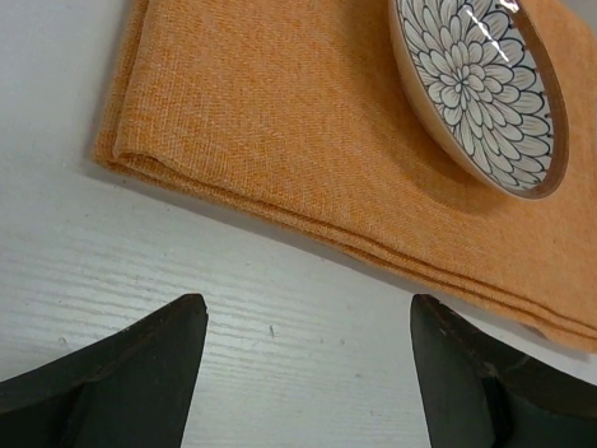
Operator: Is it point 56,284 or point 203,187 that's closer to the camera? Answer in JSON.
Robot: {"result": "point 56,284"}
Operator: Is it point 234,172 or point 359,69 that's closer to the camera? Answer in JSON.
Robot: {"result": "point 234,172"}
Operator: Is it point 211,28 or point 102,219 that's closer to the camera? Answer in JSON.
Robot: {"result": "point 102,219"}
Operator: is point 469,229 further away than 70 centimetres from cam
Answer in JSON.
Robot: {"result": false}
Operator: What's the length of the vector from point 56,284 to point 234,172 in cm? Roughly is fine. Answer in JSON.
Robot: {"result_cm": 8}
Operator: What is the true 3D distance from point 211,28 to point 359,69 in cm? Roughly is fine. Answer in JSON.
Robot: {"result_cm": 11}
